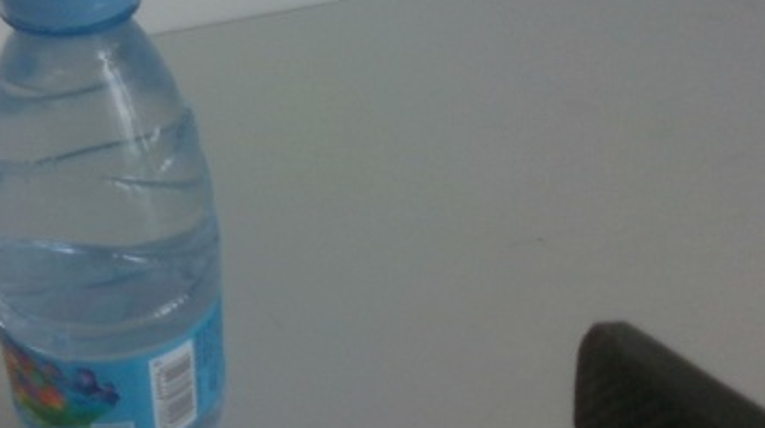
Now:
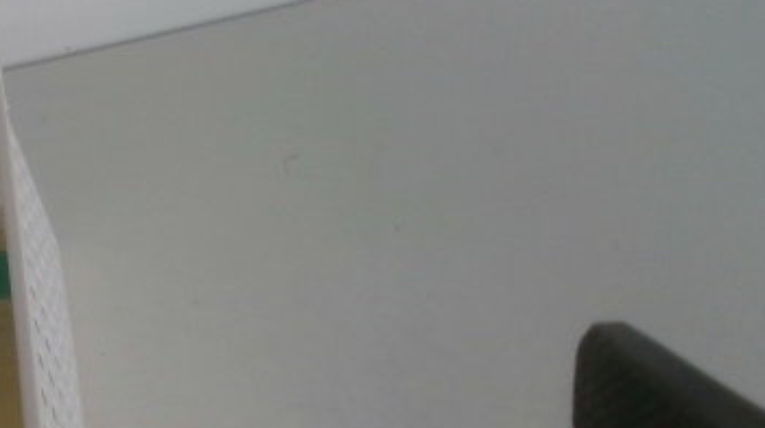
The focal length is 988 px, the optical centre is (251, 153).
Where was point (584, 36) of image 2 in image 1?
[215, 114]
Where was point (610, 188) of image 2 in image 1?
[240, 264]
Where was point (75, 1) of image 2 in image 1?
out of view
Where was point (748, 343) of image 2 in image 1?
out of view
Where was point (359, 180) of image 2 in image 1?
out of view
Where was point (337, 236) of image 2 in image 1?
out of view
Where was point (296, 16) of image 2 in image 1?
out of view
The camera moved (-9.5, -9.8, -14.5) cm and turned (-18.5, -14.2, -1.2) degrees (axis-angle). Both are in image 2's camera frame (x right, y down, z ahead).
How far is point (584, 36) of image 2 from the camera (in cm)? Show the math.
In image 1: (215, 114)
Lens distortion: small
Without the rotation = (215, 114) rotated by (18.5, 14.2, 1.2) degrees = (476, -226)
Shift in y = -226 - 36 = -262 px
Pixels from centre = -226 - 153 = -379 px
Depth = (focal length · move down - pixels from centre · move ahead) / shift = (988 · (-9.8) - (-379) · (-14.5)) / (-262) = (-9682.4 - 5495.5) / (-262) = -15177.9 / (-262) = 57.9 cm
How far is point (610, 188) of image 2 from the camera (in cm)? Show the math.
In image 1: (240, 264)
Lens distortion: small
Without the rotation = (240, 264) rotated by (18.5, 14.2, 1.2) degrees = (494, -59)
Shift in y = -59 - 188 = -247 px
Pixels from centre = -59 - 153 = -212 px
Depth = (focal length · move down - pixels from centre · move ahead) / shift = (988 · (-9.8) - (-212) · (-14.5)) / (-247) = (-9682.4 - 3074) / (-247) = -12756.4 / (-247) = 51.6 cm
